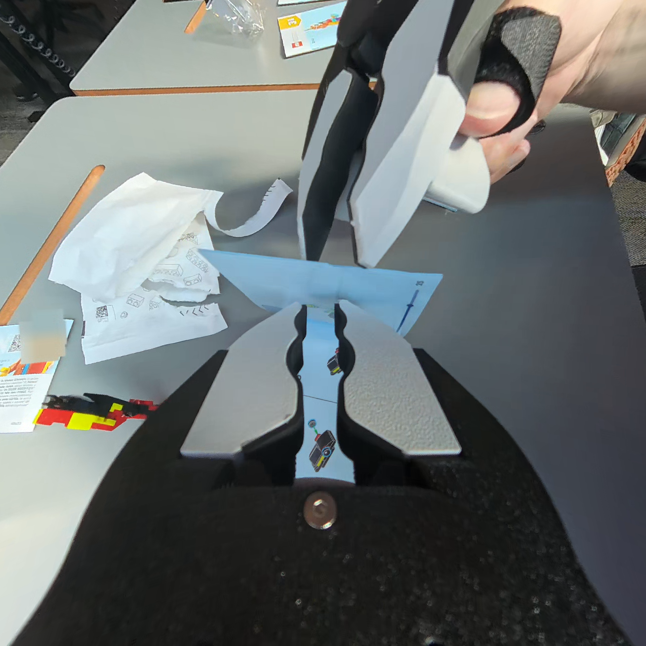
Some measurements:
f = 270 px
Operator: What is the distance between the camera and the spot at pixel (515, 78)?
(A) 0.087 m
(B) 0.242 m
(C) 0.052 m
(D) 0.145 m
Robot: A
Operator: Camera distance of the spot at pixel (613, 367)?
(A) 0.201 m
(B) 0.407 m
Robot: A
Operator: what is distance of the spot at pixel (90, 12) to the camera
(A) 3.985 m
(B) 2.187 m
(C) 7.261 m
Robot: B
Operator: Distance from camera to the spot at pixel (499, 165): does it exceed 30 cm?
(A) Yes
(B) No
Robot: B
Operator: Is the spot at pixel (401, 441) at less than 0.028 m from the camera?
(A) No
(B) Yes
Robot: A
